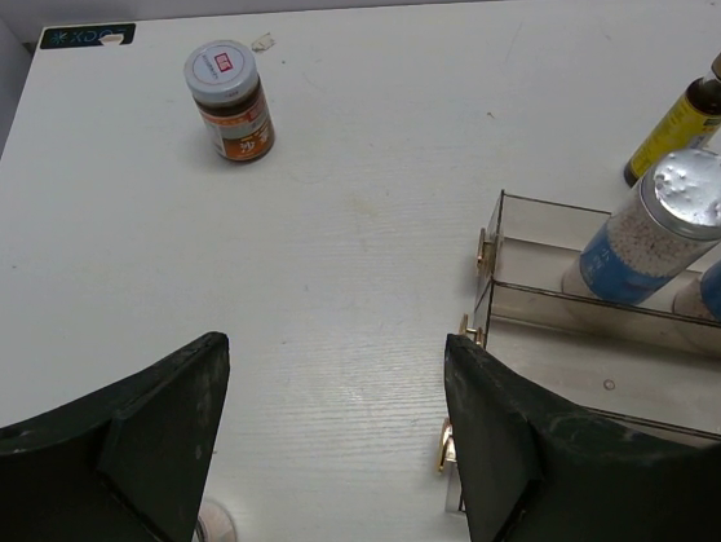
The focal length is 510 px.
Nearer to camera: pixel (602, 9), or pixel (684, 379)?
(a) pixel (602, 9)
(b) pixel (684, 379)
b
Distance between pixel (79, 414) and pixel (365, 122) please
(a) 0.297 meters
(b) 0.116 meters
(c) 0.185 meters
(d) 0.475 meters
d
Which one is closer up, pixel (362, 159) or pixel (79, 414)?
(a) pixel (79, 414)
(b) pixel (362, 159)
a
